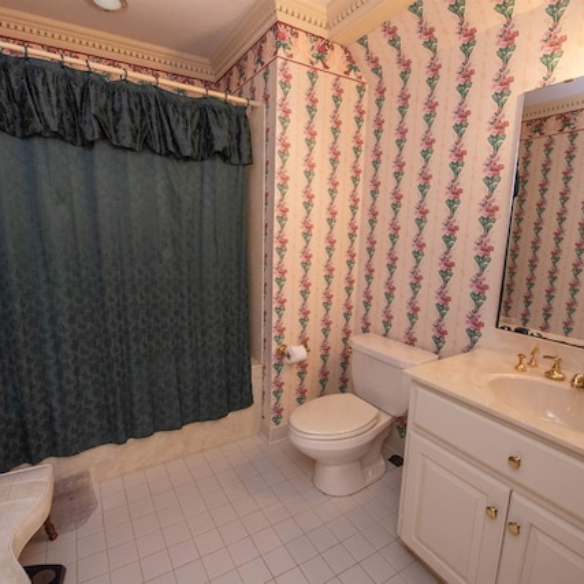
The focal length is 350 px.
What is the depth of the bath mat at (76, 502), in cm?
168.8
